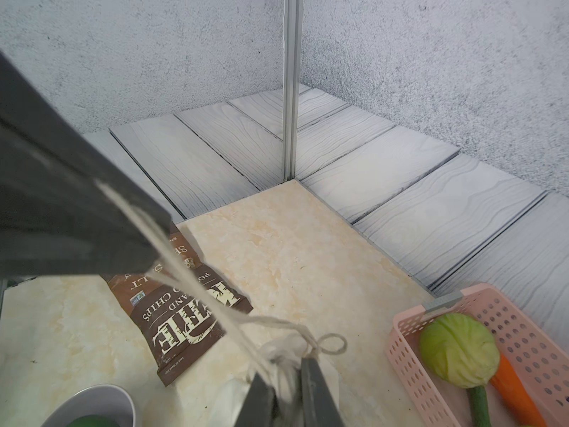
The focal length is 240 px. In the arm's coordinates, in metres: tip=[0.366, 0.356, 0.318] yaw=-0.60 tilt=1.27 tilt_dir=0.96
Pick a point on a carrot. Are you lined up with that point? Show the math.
Carrot: at (506, 383)
Where the gripper would land if it went straight down: (288, 364)
Gap right in the picture ~ 0.324 m
Gap up in the picture ~ 0.073 m (measured in the arm's xy plane; from this camera angle, the point appears below the landing spot)
Picture right, in the arm's axes = (cos(yaw), sin(yaw)) = (cos(-0.60), sin(-0.60)) = (0.825, -0.565)
Picture up, in the arm's axes = (-sin(yaw), cos(yaw)) = (0.565, 0.825)
Move = gap right * picture right + gap up * picture up = 0.324 * (0.825, -0.565) + 0.073 * (0.565, 0.825) = (0.309, -0.123) m
New position = tip + move = (0.366, 0.356) + (0.309, -0.123) = (0.675, 0.233) m
Length of the move = sqrt(0.309**2 + (-0.123)**2) = 0.333 m
Lined up (within 0.02 m)? 0.333 >= 0.02, so no
